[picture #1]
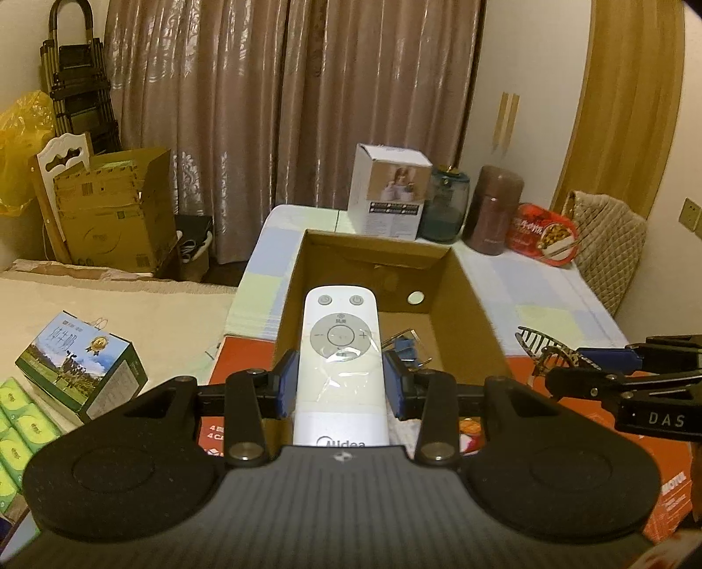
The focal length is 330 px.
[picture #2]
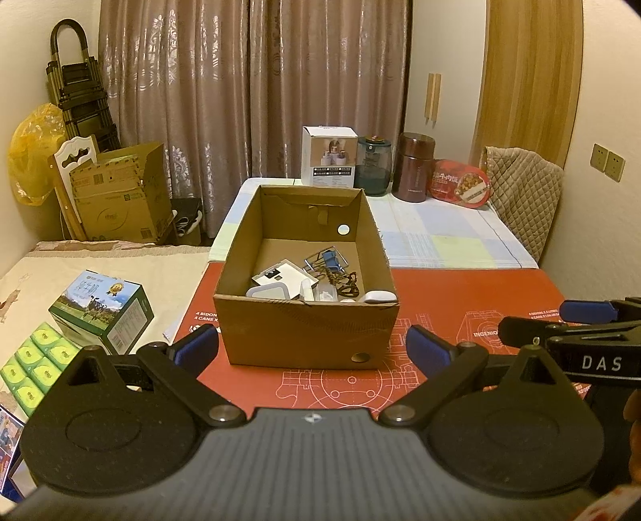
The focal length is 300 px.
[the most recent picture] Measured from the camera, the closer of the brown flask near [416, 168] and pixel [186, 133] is the brown flask near [416, 168].
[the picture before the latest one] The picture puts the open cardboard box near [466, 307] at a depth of 388 mm.
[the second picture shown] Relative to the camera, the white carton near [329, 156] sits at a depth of 787 mm.
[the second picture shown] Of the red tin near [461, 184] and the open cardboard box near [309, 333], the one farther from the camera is the red tin.
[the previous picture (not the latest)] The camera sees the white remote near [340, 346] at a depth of 157 mm.
